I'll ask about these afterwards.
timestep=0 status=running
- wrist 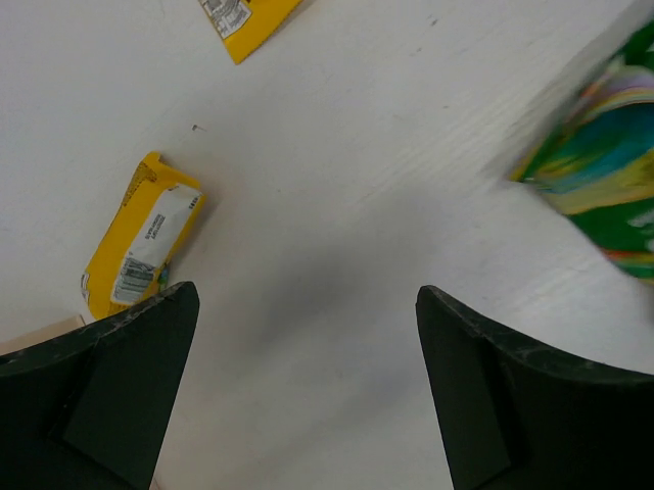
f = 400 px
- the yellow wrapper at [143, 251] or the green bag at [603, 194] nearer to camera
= green bag
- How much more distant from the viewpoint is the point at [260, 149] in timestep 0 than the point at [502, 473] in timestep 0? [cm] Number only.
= 16.5
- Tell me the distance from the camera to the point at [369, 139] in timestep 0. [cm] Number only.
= 23.0
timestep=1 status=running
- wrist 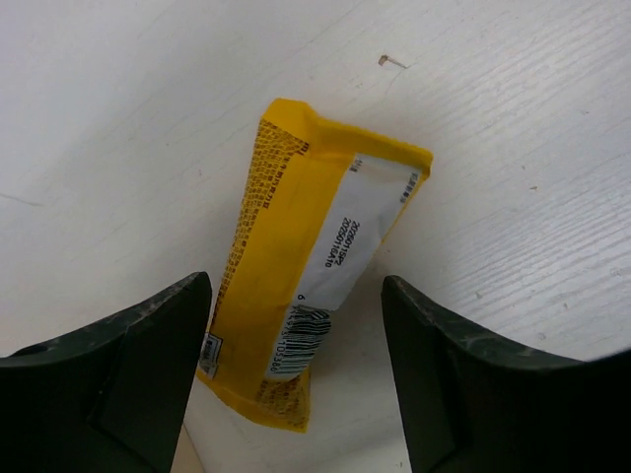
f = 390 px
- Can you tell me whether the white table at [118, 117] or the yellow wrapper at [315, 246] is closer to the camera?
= yellow wrapper
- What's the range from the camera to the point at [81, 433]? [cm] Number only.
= 7.0
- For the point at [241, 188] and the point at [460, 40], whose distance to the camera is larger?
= point at [241, 188]
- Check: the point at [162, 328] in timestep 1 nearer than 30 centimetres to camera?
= yes
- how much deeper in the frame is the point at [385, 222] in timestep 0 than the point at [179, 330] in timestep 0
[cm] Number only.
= 10.0
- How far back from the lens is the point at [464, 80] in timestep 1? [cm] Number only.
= 13.0
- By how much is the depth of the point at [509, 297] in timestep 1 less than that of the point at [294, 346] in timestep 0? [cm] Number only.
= 11.5
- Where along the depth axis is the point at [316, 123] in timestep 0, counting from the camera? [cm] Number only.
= 23.6
